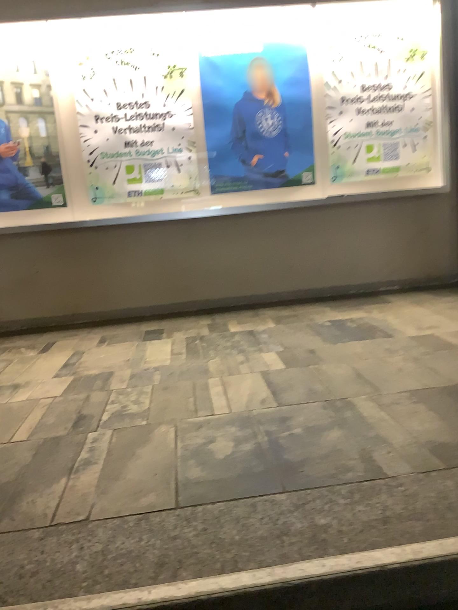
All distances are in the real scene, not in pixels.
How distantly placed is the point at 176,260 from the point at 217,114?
3.79 ft

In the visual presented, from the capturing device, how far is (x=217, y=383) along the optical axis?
2.26 metres

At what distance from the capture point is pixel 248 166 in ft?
13.0

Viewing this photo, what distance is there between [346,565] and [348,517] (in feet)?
0.58

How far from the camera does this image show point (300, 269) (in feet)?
13.6

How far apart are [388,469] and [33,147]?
341cm

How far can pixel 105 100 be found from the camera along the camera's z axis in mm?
3760

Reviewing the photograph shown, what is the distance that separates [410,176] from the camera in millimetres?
4082

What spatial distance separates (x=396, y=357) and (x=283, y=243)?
1909 millimetres

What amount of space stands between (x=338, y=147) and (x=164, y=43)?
5.01 ft

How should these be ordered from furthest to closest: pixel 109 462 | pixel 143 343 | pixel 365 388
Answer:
1. pixel 143 343
2. pixel 365 388
3. pixel 109 462

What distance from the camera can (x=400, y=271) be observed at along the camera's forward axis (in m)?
4.24

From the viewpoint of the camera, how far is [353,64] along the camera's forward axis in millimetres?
3914

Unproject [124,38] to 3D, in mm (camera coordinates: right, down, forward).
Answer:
(-754, -1891, 3689)

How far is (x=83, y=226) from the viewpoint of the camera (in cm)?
386

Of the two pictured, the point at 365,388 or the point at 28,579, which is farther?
the point at 365,388

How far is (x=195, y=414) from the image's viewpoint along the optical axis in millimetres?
1923

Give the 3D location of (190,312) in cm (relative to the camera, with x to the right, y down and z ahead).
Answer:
(-30, 11, 405)

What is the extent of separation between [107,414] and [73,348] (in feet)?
4.28

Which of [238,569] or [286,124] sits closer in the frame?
[238,569]

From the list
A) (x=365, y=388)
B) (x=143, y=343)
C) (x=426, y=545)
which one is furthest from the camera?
(x=143, y=343)

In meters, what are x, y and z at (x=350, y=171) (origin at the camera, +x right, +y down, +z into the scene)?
(0.97, -1.01, 4.03)

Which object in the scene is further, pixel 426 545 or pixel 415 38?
pixel 415 38
